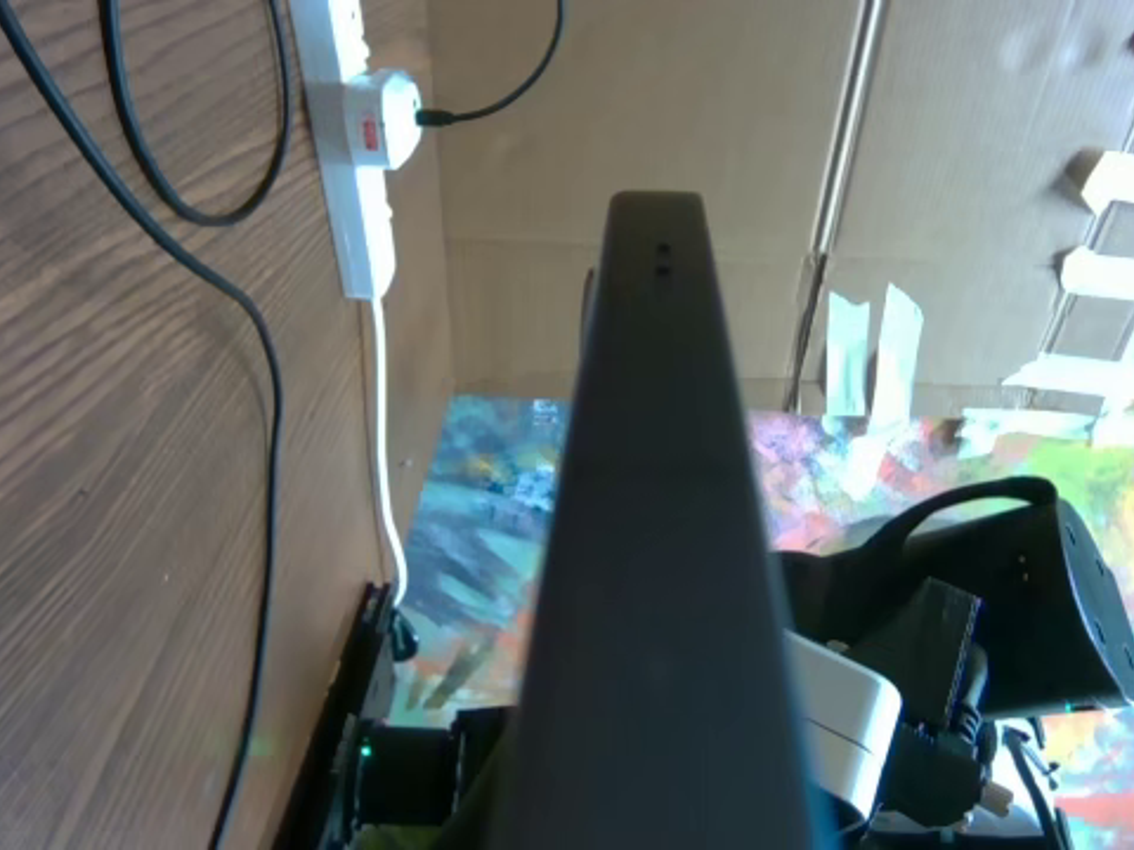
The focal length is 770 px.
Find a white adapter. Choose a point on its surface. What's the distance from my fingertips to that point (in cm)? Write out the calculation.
Where the fingertips would meet: pixel (587, 697), depth ~ 9.5 cm
White adapter: pixel (360, 105), depth ~ 44.7 cm
Forward = object depth - fingertip depth = 44.7 - 9.5 = 35.2 cm
Right of the fingertips ~ -13.6 cm
Down from the fingertips ~ -22.2 cm
Total distance = sqrt(forward**2 + right**2 + down**2) = sqrt(35.2**2 + (-13.6)**2 + (-22.2)**2) = 43.8 cm
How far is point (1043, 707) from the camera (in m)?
0.20
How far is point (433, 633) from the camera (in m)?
1.23
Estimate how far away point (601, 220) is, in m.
0.87
